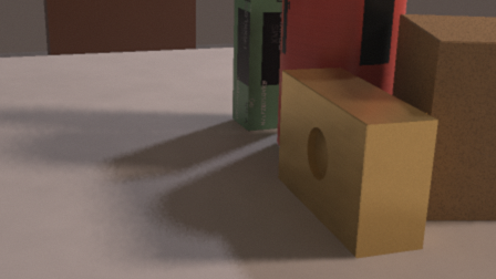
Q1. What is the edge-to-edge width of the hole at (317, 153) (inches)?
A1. 1.0

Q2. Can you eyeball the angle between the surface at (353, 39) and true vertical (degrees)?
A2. 0

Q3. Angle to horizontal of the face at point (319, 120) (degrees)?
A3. 90

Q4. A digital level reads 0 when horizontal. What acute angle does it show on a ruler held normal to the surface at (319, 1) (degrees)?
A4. 0

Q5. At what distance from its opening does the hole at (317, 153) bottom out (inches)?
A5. 0.2

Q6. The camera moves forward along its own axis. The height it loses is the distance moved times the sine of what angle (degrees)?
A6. 18

